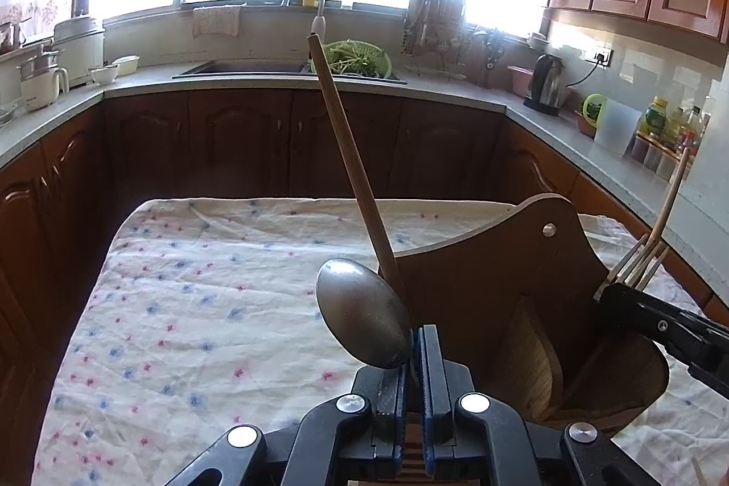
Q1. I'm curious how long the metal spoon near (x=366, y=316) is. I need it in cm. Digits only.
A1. 3.5

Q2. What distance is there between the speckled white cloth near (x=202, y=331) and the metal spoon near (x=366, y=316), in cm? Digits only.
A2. 24.3

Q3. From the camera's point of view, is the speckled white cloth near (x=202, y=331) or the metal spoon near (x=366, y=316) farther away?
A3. speckled white cloth

